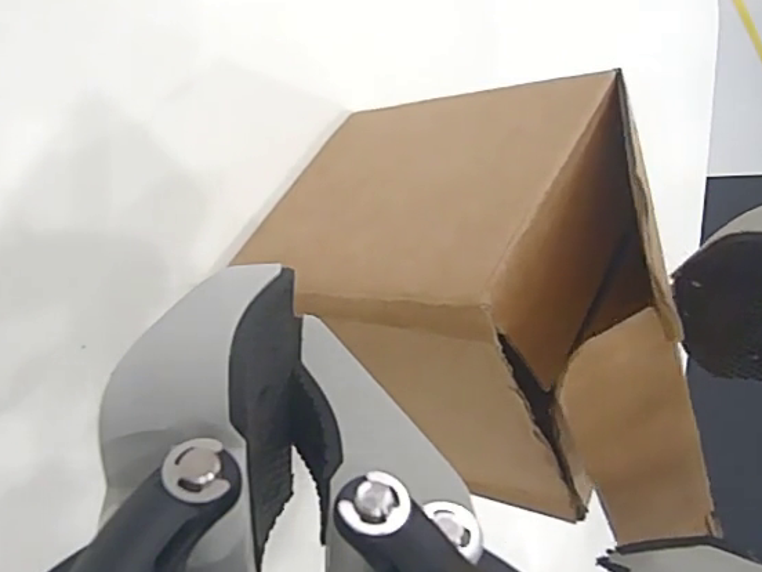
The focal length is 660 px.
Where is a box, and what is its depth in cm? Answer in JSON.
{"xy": [476, 242], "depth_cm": 13.9}
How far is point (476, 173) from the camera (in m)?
0.156
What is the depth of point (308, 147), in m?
0.195
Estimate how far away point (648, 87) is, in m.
0.403
